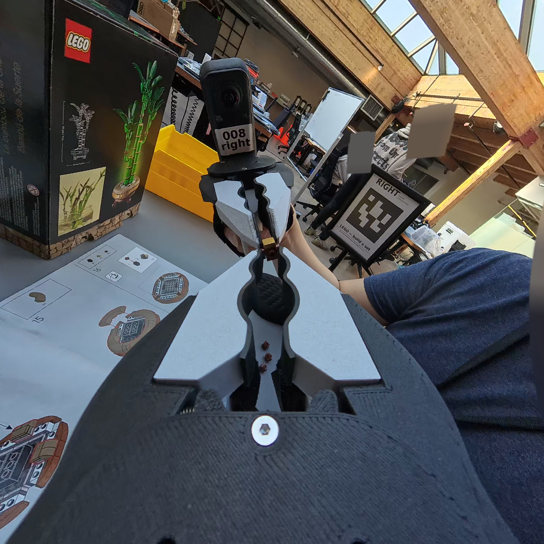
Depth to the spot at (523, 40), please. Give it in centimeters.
Depth: 417.1 centimeters.

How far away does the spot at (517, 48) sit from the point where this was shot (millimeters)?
Maybe 3460 millimeters.

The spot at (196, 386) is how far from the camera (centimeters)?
Around 6.4 centimeters.

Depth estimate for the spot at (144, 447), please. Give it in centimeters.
Looks like 4.8 centimeters.

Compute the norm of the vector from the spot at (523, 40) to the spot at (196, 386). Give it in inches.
That's roughly 295.7 inches.

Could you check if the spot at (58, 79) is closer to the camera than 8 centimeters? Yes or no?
No.

